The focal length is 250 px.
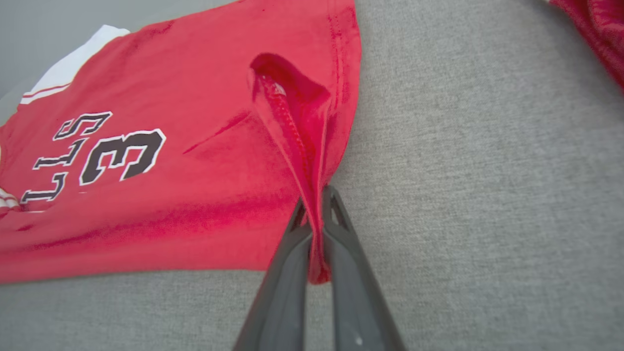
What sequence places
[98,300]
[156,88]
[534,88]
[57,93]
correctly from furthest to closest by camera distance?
[57,93] → [156,88] → [98,300] → [534,88]

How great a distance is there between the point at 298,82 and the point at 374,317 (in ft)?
0.343

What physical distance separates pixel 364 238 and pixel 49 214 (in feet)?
0.736

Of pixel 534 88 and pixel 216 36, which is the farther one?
pixel 216 36

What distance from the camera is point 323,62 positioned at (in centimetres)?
15.8

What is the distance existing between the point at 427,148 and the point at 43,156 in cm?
31.9

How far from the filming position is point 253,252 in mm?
126

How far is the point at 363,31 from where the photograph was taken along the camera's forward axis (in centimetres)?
16.8

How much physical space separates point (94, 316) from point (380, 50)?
0.800 feet

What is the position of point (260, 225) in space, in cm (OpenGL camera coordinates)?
(-2.8, -2.7, -13.1)

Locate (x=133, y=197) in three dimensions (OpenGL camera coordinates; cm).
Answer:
(-11.4, -1.4, -15.2)

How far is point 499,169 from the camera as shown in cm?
11.1

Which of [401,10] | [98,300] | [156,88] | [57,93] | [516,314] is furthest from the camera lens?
[57,93]

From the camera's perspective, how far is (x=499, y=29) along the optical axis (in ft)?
0.458

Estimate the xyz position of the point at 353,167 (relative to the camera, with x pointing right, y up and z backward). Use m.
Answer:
(0.022, 0.004, -0.129)

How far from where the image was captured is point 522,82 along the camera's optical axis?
0.404 ft

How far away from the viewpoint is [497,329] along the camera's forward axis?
92 mm

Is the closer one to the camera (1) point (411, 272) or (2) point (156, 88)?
(1) point (411, 272)

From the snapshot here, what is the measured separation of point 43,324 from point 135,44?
246 mm

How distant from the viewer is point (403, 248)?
110 mm

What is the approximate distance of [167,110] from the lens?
18.7 cm

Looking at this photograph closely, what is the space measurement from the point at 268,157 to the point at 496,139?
116 mm

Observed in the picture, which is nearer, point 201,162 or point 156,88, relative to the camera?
point 201,162
